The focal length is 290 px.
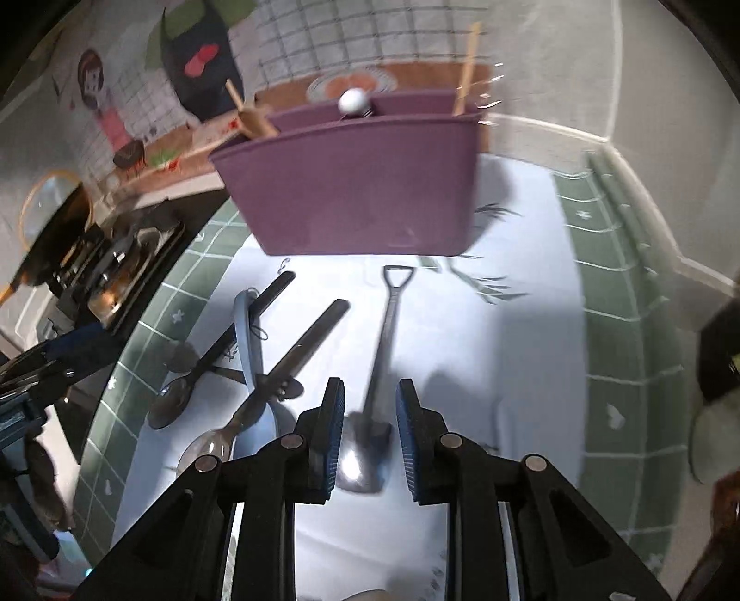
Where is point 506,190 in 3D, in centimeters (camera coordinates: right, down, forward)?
(13.5, -12.2, 23.9)

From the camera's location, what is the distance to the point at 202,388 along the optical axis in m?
0.18

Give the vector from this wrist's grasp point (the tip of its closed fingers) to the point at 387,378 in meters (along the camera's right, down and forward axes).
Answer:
(0.009, 0.001, 0.032)

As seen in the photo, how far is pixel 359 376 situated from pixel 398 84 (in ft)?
1.03

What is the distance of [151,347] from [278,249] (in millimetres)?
154

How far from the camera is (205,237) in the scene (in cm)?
28.0

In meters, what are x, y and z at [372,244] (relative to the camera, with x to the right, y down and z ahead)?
(0.002, -0.052, 0.208)

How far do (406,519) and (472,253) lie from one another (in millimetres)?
182

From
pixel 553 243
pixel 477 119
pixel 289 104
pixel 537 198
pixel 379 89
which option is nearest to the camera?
pixel 477 119

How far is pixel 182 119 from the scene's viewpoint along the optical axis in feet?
1.12

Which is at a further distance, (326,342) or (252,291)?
(252,291)

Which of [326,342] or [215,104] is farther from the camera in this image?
[215,104]

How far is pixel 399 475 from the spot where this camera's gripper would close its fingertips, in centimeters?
4.9

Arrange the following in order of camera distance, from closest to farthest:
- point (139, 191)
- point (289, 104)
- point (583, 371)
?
point (583, 371) → point (289, 104) → point (139, 191)

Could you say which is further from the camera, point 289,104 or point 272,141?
point 289,104

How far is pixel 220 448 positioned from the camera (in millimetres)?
146

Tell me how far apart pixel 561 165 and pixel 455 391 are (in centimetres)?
29.4

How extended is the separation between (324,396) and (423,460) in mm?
46

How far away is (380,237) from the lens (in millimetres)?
201

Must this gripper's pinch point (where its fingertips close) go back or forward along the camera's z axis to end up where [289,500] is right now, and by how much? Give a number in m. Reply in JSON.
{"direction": "back", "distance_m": 0.069}

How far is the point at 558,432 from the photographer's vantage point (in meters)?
0.12

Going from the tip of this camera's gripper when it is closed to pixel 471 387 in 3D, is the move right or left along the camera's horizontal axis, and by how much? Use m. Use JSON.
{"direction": "right", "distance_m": 0.056}

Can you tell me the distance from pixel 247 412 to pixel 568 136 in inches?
15.73

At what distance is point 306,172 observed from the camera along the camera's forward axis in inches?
6.37

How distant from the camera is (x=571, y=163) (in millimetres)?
233

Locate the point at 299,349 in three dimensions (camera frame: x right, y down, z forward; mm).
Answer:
(-46, 23, 181)

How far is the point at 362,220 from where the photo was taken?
0.621 feet
